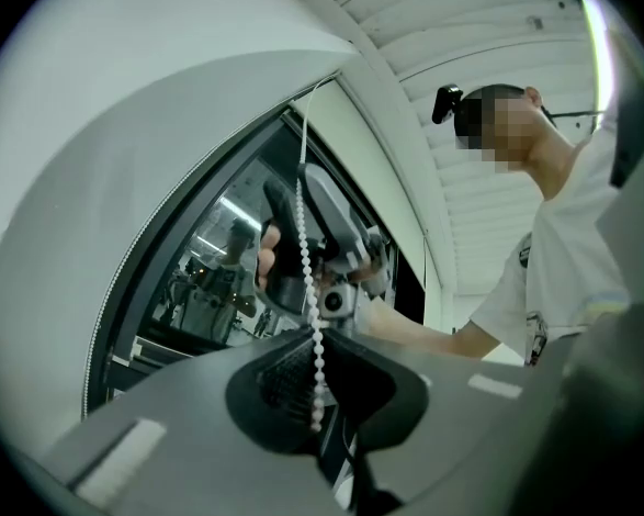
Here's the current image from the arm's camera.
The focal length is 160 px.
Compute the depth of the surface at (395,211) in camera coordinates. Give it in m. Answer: 0.946 metres.
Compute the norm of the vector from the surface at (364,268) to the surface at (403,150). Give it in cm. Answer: 124.9 centimetres.
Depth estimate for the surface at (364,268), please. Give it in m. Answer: 0.176 metres.
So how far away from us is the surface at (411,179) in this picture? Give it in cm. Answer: 115.4 centimetres.
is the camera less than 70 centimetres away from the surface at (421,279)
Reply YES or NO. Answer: NO.
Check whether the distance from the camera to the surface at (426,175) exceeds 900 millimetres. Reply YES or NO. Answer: YES.
